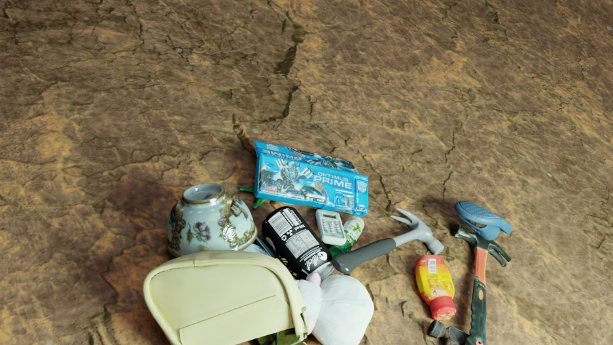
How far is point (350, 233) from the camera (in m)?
1.187
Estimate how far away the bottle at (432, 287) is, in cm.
120.1
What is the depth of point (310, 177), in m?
1.235
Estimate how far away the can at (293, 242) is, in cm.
112.6
